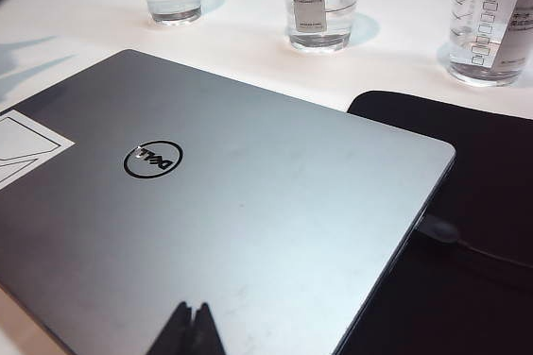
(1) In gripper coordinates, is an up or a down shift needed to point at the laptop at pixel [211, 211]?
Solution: down
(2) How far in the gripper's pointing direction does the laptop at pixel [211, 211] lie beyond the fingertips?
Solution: 127 mm
